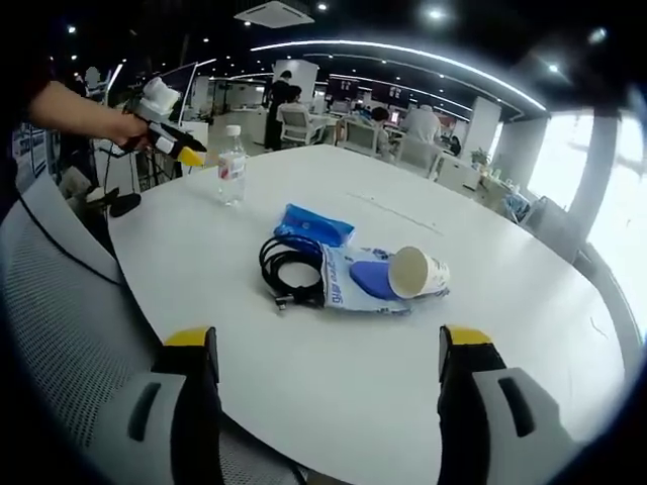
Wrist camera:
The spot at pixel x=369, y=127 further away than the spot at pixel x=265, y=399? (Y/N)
Y.
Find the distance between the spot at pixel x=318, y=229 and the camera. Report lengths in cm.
38.7
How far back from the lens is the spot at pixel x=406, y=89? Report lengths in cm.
240.8
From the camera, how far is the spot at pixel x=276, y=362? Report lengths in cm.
19.8
